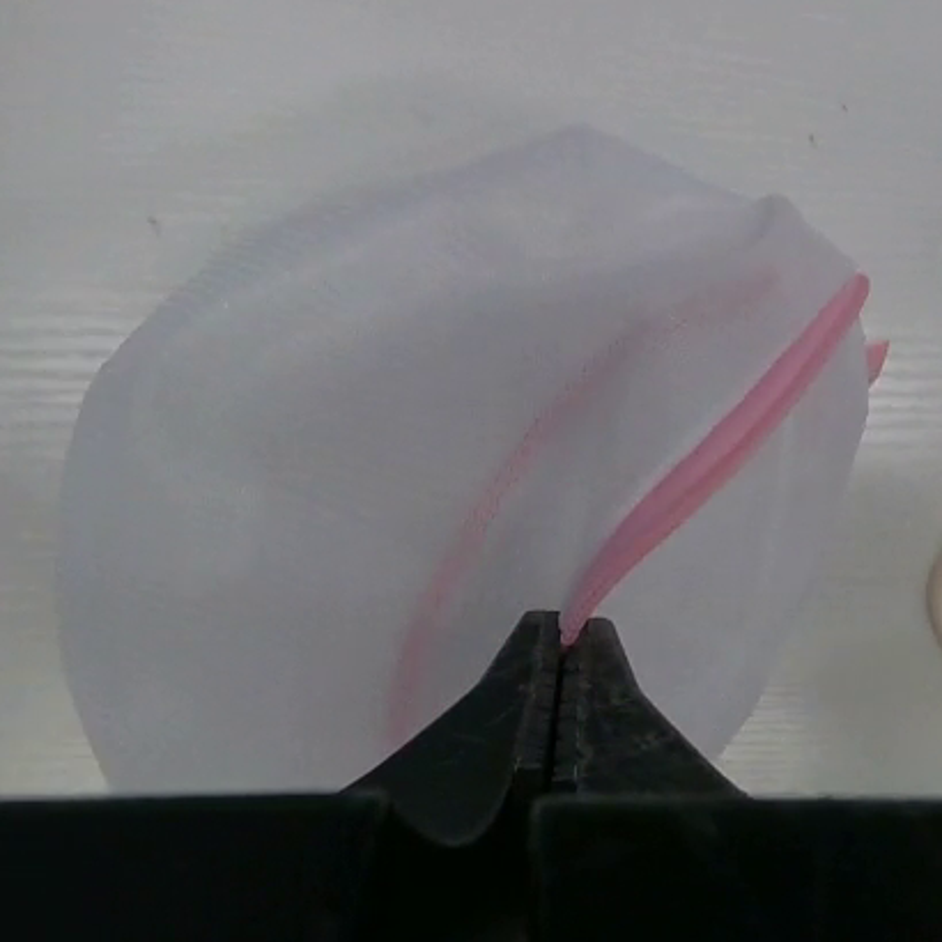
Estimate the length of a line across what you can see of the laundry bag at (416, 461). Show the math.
Physical size ≈ 22.4 cm
Endpoints: (62, 488), (862, 427)
Apparent size = √((862 − 62)² + (488 − 427)²) = 802 px
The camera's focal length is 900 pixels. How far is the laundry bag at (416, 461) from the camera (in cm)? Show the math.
Depth = focal length × physical size / apparent size = 900 × 22.4 / 802 = 25.1 cm
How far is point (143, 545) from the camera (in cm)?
22.9
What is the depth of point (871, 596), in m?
0.29
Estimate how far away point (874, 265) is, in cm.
27.3
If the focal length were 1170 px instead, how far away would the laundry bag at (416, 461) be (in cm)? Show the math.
Depth = focal length × physical size / apparent size = 1170 × 22.4 / 802 = 32.7 cm
